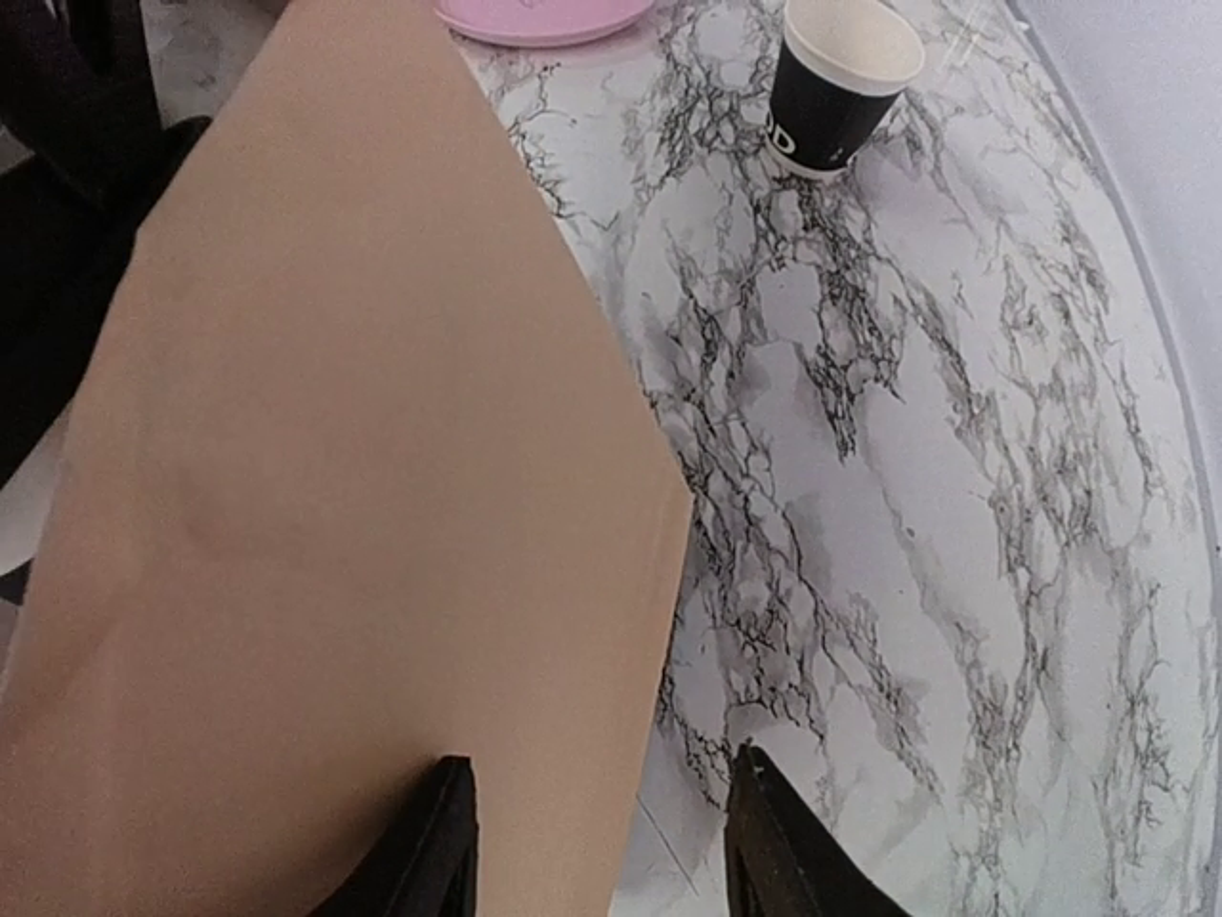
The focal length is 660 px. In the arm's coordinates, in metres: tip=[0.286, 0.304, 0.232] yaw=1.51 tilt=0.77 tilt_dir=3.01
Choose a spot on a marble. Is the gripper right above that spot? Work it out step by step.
Marble: at (902, 363)
Going straight down, the gripper lands at: (571, 701)
Error right in the picture ≈ 0.198 m
Error up in the picture ≈ 0.181 m
Picture right, in the arm's axes = (cos(yaw), sin(yaw)) = (cos(1.51), sin(1.51)) = (0.061, 0.998)
Picture up, in the arm's axes = (-sin(yaw), cos(yaw)) = (-0.998, 0.061)
Move = error right × picture right + error up × picture up = 0.198 × (0.061, 0.998) + 0.181 × (-0.998, 0.061) = (-0.169, 0.209) m
Goal = tip + move = (0.286, 0.304) + (-0.169, 0.209) = (0.117, 0.513) m
Length of the move = √((-0.169)² + 0.209²) = 0.269 m
Lined up (within 0.02 m)? 0.269 ≥ 0.02, so no
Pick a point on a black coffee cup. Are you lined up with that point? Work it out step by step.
Black coffee cup: at (850, 52)
Going straight down, the gripper lands at: (571, 701)
Error right in the picture ≈ 0.154 m
Error up in the picture ≈ 0.329 m
Picture right, in the arm's axes = (cos(yaw), sin(yaw)) = (cos(1.51), sin(1.51)) = (0.061, 0.998)
Picture up, in the arm's axes = (-sin(yaw), cos(yaw)) = (-0.998, 0.061)
Move = error right × picture right + error up × picture up = 0.154 × (0.061, 0.998) + 0.329 × (-0.998, 0.061) = (-0.319, 0.174) m
Goal = tip + move = (0.286, 0.304) + (-0.319, 0.174) = (-0.033, 0.478) m
Length of the move = √((-0.319)² + 0.174²) = 0.363 m
Lined up (within 0.02 m)? 0.363 ≥ 0.02, so no
